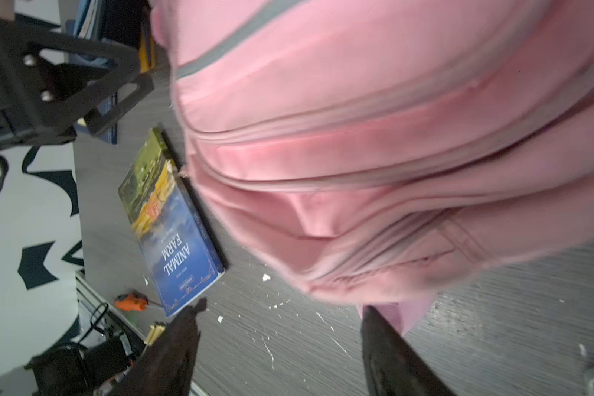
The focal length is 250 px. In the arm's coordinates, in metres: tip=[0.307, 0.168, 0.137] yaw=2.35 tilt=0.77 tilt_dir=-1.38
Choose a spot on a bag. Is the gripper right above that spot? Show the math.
Bag: pixel (361, 93)
Spot straight below the gripper: (347, 261)
Gap right in the image ≈ 0.012 m
Gap up in the image ≈ 0.084 m
Image right, in the arm's axes = (cos(yaw), sin(yaw)) = (cos(2.35), sin(2.35)) = (-0.703, 0.711)
Image up, in the arm's axes = (-sin(yaw), cos(yaw)) = (-0.711, -0.703)
Move = gap right * image right + gap up * image up = 0.012 * (-0.703, 0.711) + 0.084 * (-0.711, -0.703) = (-0.068, -0.051) m
Goal = tip + move = (0.307, 0.168) + (-0.068, -0.051) = (0.239, 0.117) m
Length of the move = sqrt((-0.068)^2 + (-0.051)^2) = 0.085 m
Lined up (within 0.02 m)? 0.085 >= 0.02, so no
